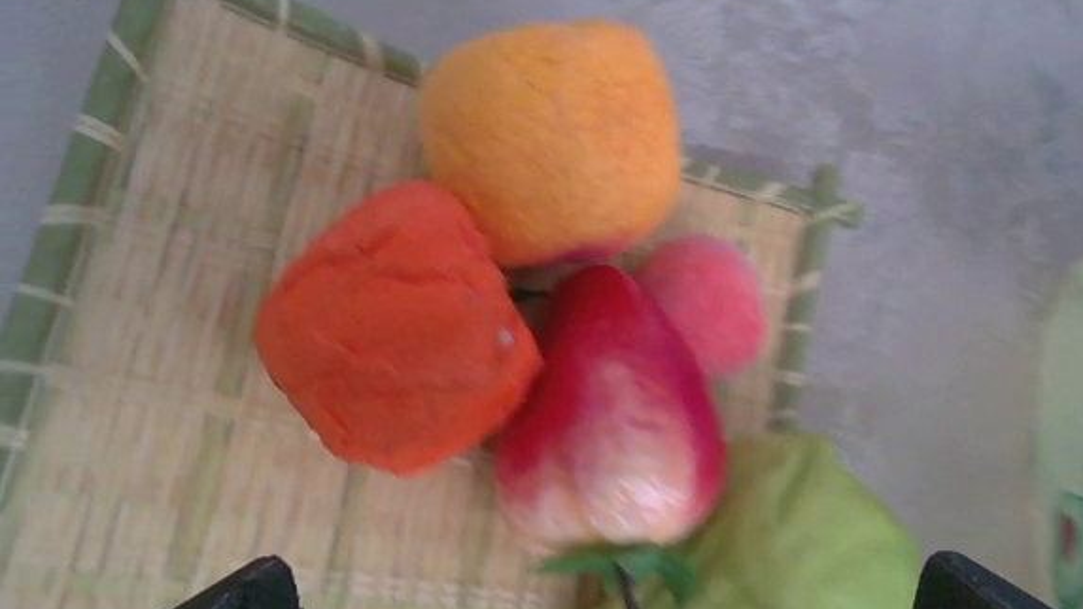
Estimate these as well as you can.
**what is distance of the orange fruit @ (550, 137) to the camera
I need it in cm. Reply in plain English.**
That's 16.2 cm.

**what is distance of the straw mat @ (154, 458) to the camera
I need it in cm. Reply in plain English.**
That's 16.7 cm.

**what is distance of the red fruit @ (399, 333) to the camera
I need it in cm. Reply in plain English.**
That's 14.2 cm.

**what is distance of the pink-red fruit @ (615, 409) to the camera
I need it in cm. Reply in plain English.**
That's 16.0 cm.

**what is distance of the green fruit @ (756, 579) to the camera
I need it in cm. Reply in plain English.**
That's 16.7 cm.

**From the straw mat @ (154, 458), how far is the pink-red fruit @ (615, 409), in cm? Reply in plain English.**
roughly 10.7 cm

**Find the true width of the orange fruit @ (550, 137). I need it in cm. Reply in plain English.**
About 6.0 cm across.

